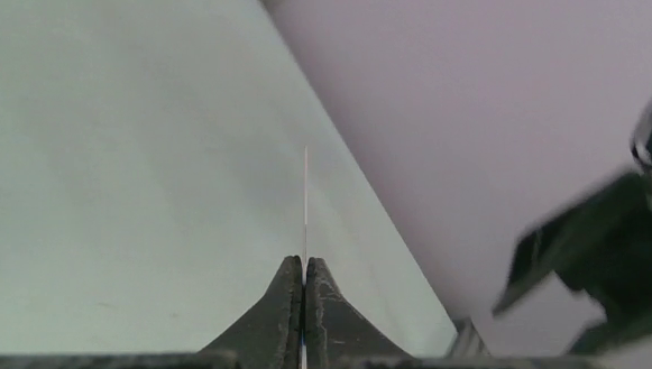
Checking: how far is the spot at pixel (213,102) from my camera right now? 24 in
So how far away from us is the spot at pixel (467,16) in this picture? 32 in
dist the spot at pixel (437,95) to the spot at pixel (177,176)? 21 in
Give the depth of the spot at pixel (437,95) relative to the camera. 34 in
